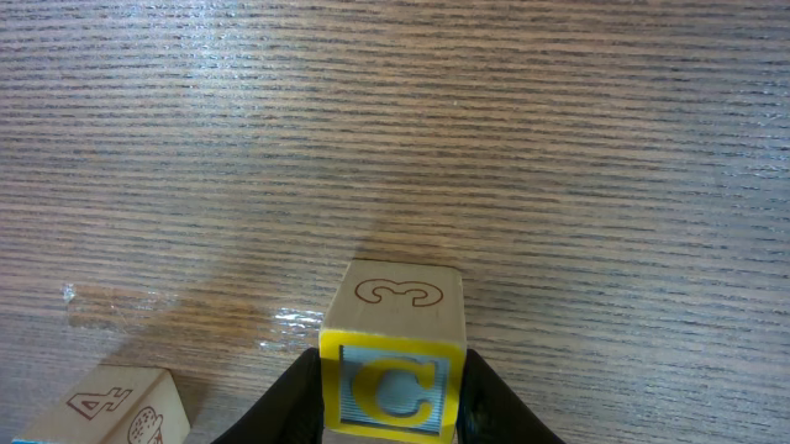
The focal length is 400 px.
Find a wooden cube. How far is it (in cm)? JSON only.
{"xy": [393, 328], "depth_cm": 8.1}
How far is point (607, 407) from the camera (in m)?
0.116
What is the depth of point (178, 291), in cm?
12.1
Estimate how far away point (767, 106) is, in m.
0.082
